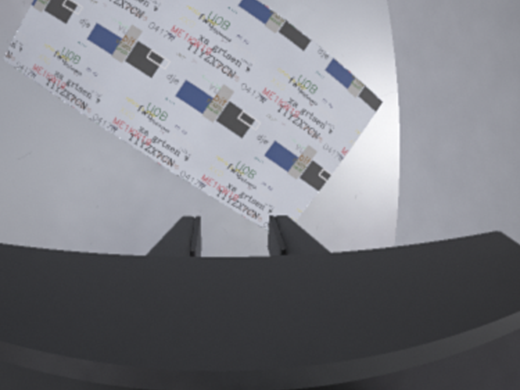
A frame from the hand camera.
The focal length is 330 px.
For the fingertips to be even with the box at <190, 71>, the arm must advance 8.8 centimetres.
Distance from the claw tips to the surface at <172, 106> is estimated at 10.4 centimetres.
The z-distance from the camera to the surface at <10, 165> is 27.5 centimetres.
